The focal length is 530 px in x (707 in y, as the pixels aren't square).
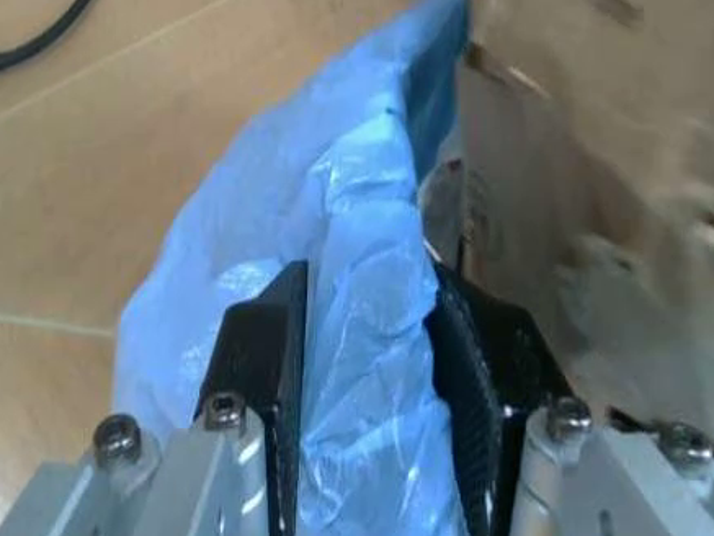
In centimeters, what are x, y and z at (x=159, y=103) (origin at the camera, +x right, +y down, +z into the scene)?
(-15.5, -9.6, 40.7)

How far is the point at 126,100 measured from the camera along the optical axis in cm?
39.5

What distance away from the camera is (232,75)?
45.0 cm

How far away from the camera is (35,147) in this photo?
34.9cm

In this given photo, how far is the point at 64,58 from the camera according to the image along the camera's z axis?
38.5 cm

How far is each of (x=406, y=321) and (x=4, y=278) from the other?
29.8 centimetres

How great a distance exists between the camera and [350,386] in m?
0.11

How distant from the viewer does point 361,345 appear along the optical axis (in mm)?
116

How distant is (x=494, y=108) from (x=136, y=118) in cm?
33.6

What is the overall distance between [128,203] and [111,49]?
0.348ft

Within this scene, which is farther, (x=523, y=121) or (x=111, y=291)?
(x=111, y=291)

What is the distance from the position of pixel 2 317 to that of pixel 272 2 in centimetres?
32.1

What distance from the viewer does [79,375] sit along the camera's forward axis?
30.9 cm

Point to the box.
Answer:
(623,151)

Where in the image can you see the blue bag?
(363, 378)

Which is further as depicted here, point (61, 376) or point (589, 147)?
point (61, 376)

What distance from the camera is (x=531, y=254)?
0.13m

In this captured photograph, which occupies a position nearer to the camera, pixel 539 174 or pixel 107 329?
pixel 539 174

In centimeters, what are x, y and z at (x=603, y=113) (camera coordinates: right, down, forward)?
(4.9, -2.3, 10.9)
